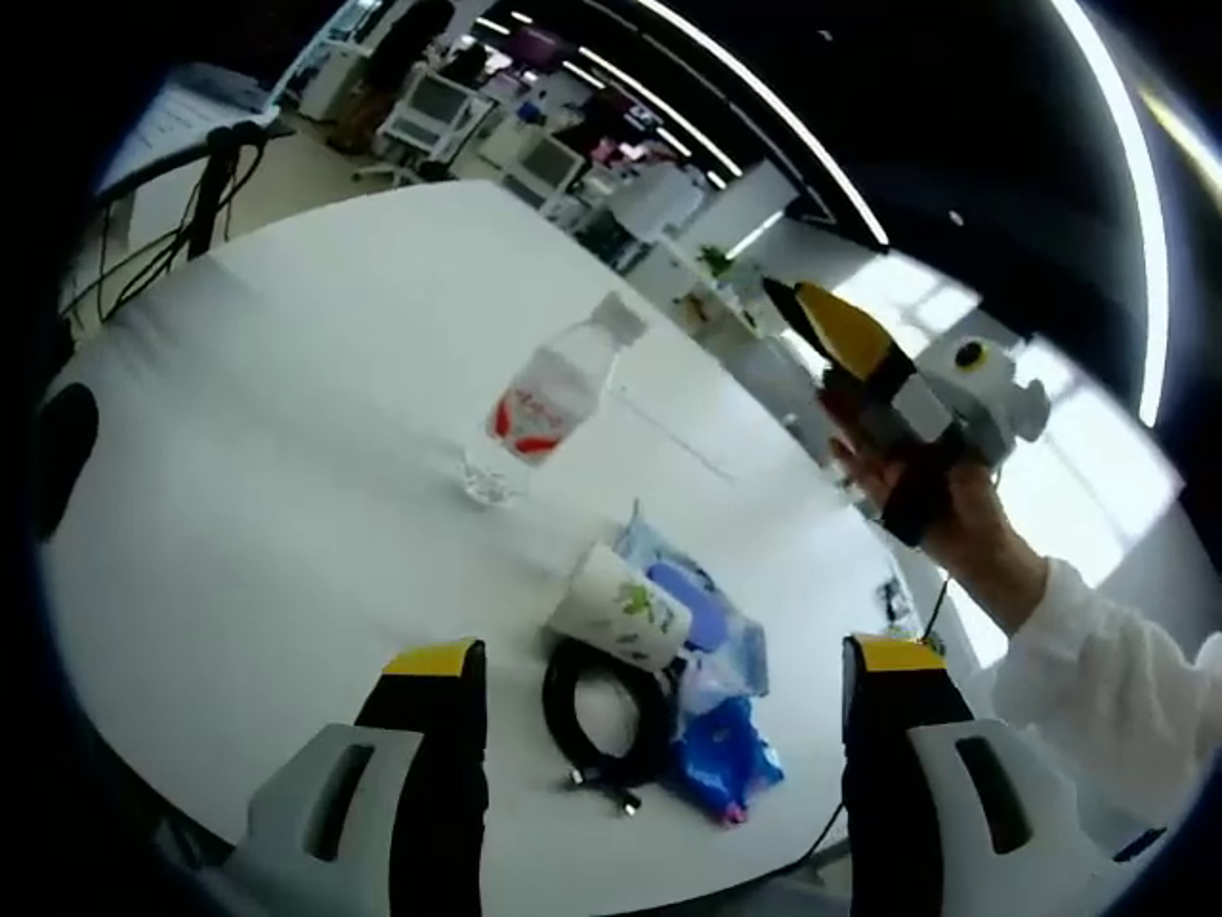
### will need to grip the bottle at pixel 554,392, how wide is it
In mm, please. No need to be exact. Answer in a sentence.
It's about 48 millimetres across.

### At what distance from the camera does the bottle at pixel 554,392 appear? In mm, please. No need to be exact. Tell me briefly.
222 millimetres.

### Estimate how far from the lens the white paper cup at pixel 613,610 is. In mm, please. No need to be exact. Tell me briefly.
About 229 millimetres from the camera.

